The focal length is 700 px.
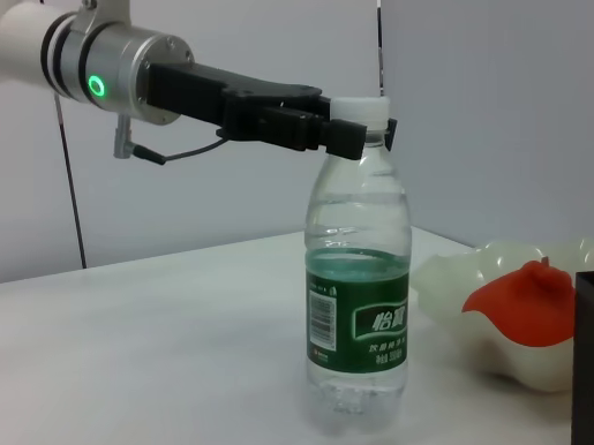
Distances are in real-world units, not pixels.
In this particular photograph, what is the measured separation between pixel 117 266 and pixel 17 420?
13.83 inches

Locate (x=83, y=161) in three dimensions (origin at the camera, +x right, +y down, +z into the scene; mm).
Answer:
(-251, -71, 829)

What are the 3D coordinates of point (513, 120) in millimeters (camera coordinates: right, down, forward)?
(217, -102, 705)

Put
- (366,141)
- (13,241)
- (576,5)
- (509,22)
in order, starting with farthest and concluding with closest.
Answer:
(13,241) > (509,22) > (576,5) > (366,141)

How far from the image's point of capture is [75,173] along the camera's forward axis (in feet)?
2.719

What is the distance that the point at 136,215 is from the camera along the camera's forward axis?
862 millimetres

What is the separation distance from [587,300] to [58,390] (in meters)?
0.370

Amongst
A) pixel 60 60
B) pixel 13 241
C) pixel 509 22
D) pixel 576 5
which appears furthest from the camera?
pixel 13 241

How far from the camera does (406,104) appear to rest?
87.9 centimetres

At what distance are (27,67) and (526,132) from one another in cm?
46.4

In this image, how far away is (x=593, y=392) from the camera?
1.134ft

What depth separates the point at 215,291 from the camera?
0.711 meters

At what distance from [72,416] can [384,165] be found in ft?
0.895

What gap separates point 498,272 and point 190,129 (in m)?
0.431

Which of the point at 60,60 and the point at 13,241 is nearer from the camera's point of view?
the point at 60,60

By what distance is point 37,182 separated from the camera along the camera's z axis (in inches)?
32.18

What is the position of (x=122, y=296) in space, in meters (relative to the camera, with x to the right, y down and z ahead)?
(-0.177, 0.076, 0.712)

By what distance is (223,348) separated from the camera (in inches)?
22.40

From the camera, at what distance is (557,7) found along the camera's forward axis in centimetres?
63.1

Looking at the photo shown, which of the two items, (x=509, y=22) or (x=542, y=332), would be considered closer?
(x=542, y=332)

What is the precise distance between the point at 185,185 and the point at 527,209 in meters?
0.409

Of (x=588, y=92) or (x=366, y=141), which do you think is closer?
(x=366, y=141)

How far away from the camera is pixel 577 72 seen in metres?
0.623
